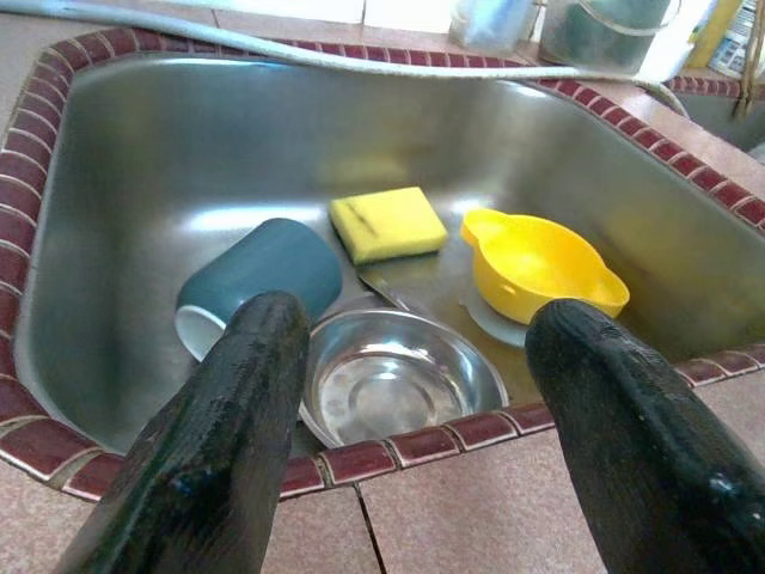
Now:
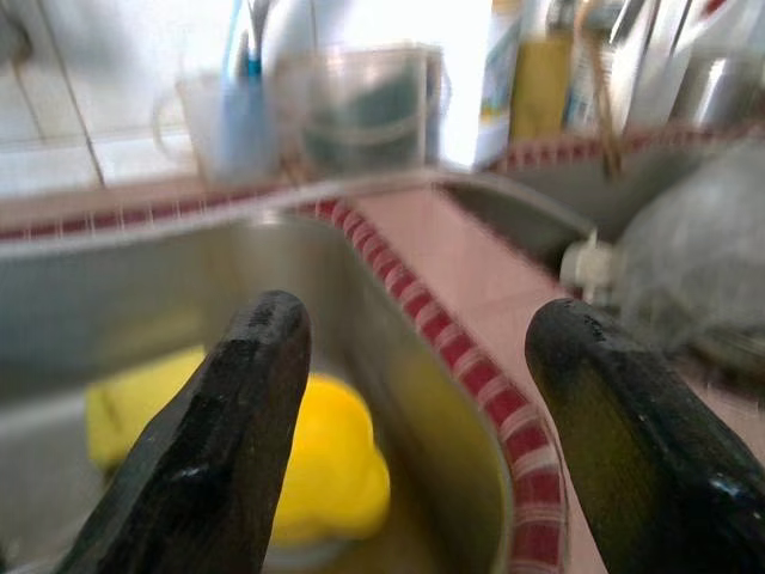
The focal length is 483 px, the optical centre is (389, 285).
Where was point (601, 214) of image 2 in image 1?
hidden
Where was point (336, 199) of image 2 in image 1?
[575, 80]
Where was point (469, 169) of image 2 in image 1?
[658, 79]
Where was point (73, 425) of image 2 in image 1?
[319, 228]
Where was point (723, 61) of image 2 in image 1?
out of view
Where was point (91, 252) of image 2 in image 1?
[388, 81]
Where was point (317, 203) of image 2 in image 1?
[558, 80]
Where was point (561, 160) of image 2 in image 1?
[710, 90]
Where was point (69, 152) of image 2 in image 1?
out of view
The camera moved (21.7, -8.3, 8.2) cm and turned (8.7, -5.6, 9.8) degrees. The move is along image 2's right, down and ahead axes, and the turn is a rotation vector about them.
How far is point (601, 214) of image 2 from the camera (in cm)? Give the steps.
Same point in image 1: hidden, so can't triangulate
Estimated depth ≈ 50.8 cm
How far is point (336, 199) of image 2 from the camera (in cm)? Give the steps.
Same point in image 1: (575, 80)
Lens distortion: small
Corrected for the turn = (575, 80) rotated by (-8.7, 5.6, -9.8) degrees = (587, 124)
Parallax in x = 587 − 336 = 251 px
Pixels from centre = 587 − 389 = 198 px
Depth = (focal length × move right − pixels from centre × move ahead) / parallax = (483 × 21.7 − 198 × 8.2) / 251 = (10481.1 − 1623.6) / 251 = 8857.5 / 251 = 35.3 cm
